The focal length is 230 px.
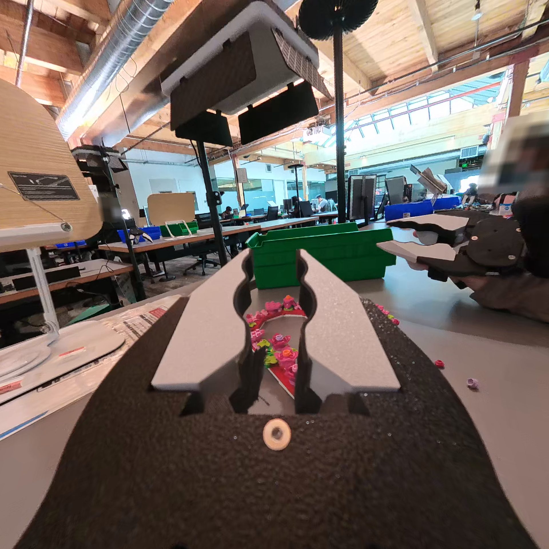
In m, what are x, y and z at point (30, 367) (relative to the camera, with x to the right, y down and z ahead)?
(-0.295, 0.113, 0.278)

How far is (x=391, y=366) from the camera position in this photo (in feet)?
0.224

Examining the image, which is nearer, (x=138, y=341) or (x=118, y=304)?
(x=138, y=341)

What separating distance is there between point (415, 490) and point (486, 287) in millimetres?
360

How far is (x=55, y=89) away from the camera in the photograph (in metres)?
3.981

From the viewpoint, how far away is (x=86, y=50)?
10.678 feet

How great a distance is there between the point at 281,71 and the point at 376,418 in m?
0.606

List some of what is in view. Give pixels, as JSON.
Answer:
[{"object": "ribbed green plastic bin", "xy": [320, 255]}]

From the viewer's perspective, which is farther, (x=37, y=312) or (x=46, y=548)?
(x=37, y=312)

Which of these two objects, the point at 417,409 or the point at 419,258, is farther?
the point at 419,258

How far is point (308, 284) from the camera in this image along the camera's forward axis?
10.3 centimetres

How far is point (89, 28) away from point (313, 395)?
16.348 feet

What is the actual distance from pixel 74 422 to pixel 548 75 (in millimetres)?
7086

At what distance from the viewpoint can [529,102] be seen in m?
4.667

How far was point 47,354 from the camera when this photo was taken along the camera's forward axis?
0.998 feet

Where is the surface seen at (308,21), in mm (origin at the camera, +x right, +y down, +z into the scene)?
(184, -1378, 1253)

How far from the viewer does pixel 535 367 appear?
0.208m

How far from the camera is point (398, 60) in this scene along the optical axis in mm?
4533
